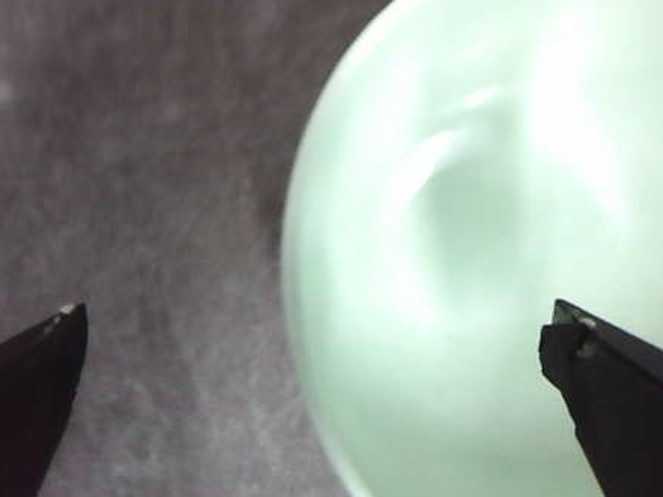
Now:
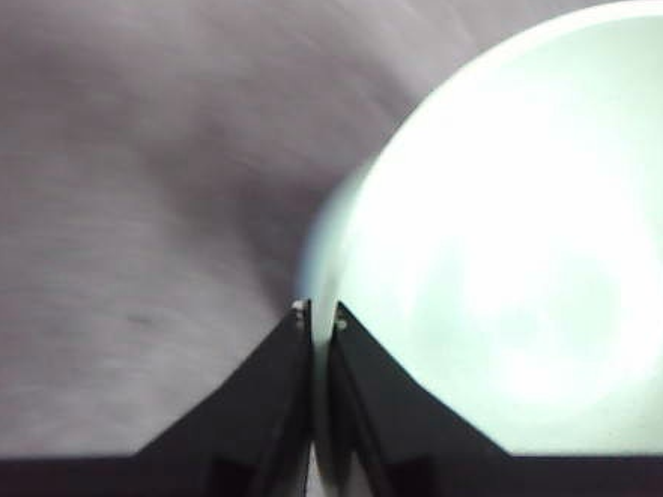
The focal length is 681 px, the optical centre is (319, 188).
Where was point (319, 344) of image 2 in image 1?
on the gripper
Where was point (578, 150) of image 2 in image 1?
out of view
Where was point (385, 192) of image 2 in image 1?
moved
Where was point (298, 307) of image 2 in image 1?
on the gripper
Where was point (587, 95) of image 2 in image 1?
out of view
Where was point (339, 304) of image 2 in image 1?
moved
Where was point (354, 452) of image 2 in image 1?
on the gripper
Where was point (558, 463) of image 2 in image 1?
on the gripper
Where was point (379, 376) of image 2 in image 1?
on the gripper
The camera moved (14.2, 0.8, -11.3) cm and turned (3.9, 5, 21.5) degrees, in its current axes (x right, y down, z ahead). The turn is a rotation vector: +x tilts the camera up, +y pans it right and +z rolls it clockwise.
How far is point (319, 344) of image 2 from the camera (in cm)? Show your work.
Match in image 1: it moves with the camera, so can't triangulate
Depth ~ 11.6 cm
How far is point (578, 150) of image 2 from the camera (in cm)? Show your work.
Match in image 1: out of view, so can't triangulate
Depth ~ 16.8 cm
